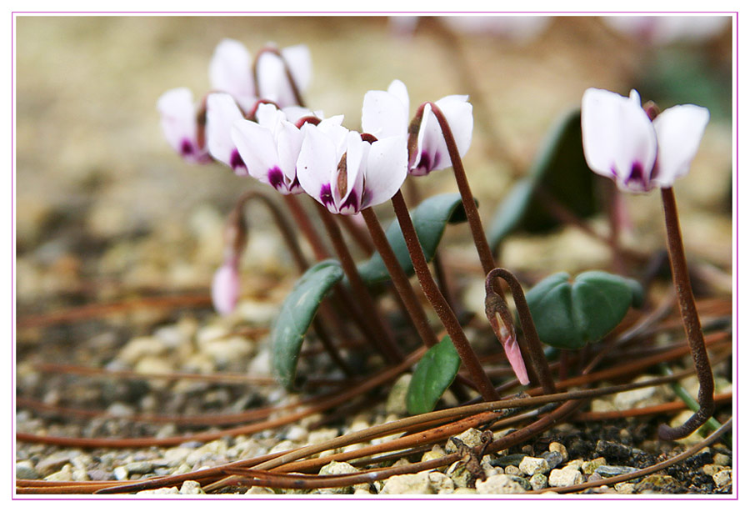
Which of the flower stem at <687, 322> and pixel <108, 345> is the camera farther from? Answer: pixel <108, 345>
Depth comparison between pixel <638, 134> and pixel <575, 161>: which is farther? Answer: pixel <575, 161>
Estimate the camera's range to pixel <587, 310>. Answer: 0.190 m
